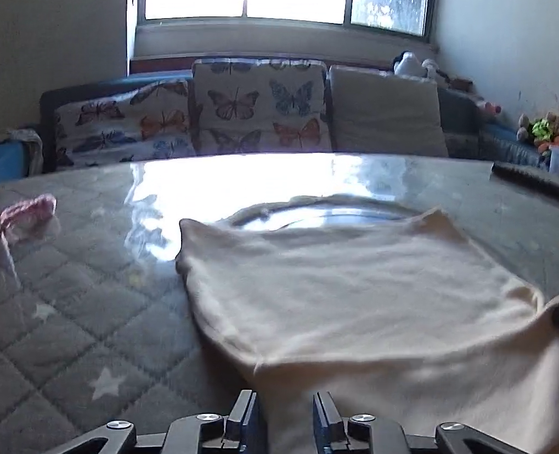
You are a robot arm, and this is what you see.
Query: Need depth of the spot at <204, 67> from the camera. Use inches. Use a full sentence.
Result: Seen from the camera, the spot at <204, 67> lies at a depth of 69.0 in.
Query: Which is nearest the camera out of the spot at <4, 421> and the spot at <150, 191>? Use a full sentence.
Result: Weighing the spot at <4, 421> against the spot at <150, 191> for camera distance, the nearer is the spot at <4, 421>.
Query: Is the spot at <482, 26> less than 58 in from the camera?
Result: no
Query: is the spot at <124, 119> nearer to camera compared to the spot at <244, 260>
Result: no
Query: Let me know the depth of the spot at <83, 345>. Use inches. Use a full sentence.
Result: As far as I can tell, the spot at <83, 345> is 9.4 in from the camera.
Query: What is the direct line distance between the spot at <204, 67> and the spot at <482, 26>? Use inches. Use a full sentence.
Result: The distance from the spot at <204, 67> to the spot at <482, 26> is 73.0 in.
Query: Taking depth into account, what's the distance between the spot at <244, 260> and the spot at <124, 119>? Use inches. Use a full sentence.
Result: The Euclidean distance from the spot at <244, 260> to the spot at <124, 119> measures 61.1 in.
